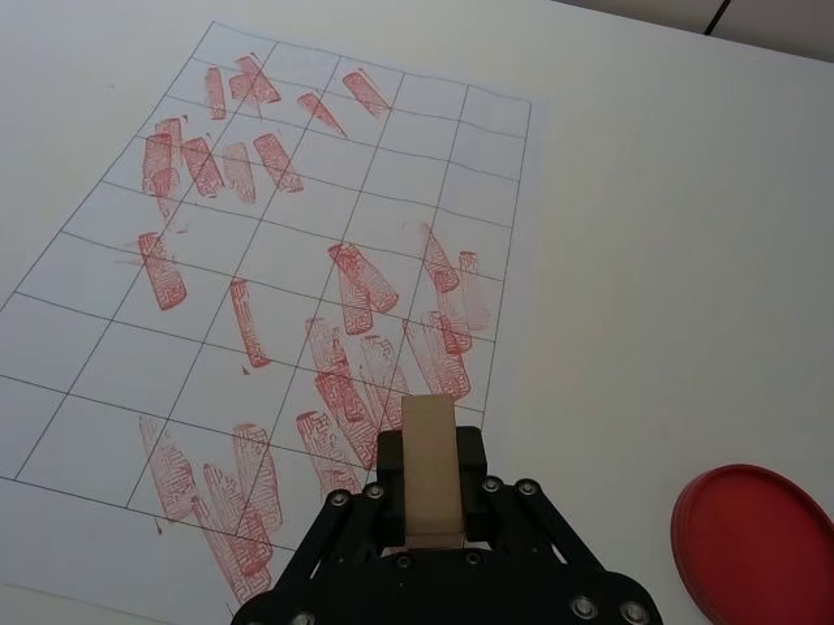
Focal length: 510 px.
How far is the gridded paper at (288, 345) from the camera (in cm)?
22.2
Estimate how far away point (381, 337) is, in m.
0.228
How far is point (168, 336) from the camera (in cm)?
21.7
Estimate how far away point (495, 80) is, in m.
0.312
